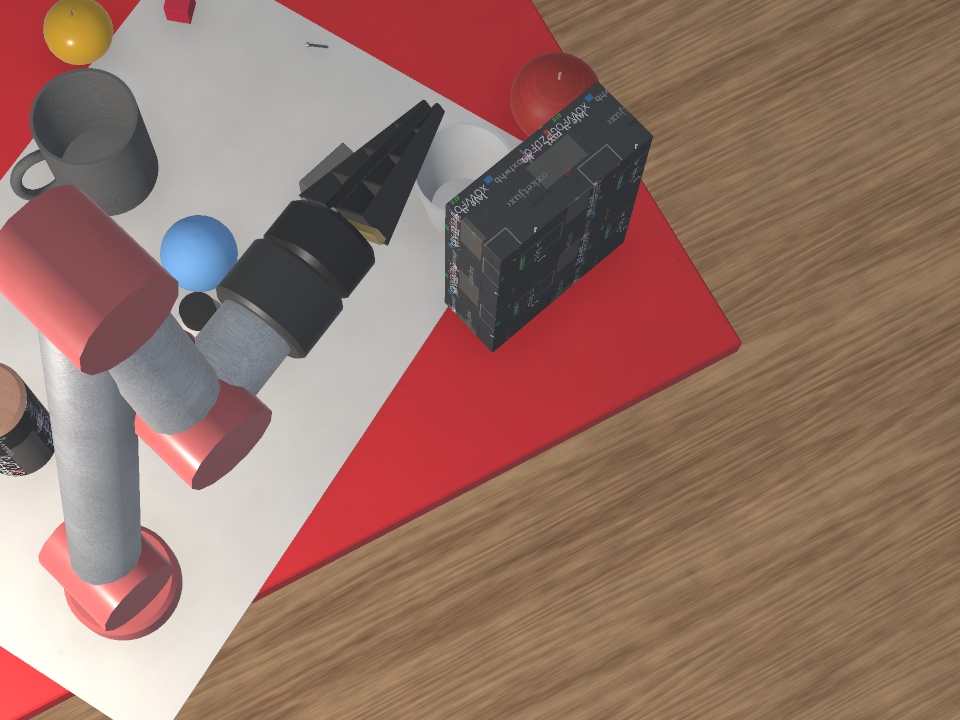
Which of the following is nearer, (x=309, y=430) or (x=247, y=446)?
(x=247, y=446)

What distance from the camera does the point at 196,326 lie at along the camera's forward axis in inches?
53.98

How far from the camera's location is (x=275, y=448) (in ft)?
4.70

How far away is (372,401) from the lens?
144.6cm

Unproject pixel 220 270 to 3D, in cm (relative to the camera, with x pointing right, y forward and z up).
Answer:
(-22.3, 143.0, 7.7)

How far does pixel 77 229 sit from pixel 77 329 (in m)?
0.05

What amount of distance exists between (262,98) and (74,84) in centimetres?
17.9

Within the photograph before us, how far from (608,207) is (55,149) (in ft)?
1.65

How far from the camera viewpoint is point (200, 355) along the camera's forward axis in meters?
1.02

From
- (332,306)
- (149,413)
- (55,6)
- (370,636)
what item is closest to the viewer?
(149,413)

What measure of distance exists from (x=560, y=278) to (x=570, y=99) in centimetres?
16.2

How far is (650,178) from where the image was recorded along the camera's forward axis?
2397 mm

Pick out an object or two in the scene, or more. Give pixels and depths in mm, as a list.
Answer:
- ball (198, 252): 1417 mm

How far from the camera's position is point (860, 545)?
223.7cm

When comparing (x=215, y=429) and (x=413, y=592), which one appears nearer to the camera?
(x=215, y=429)

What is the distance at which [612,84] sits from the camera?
2442 mm

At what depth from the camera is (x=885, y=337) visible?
2330 mm

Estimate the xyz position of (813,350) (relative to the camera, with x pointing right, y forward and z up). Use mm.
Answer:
(464, 2321, 13)
